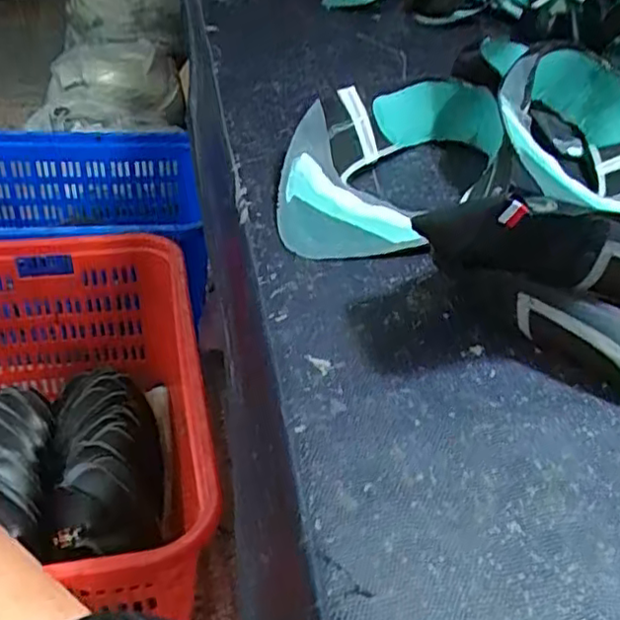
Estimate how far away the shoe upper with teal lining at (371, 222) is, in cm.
52.8
